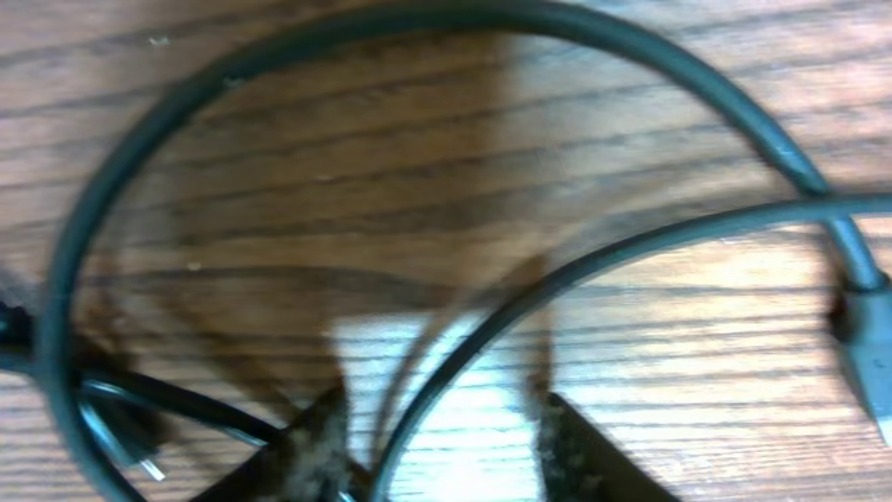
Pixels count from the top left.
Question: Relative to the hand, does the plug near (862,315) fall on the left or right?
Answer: right

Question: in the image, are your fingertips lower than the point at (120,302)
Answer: yes

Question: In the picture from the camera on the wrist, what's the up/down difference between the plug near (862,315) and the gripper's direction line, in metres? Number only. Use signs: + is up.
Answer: 0.025

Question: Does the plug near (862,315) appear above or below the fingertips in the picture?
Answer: above

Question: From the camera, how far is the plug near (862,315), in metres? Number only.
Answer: 0.083

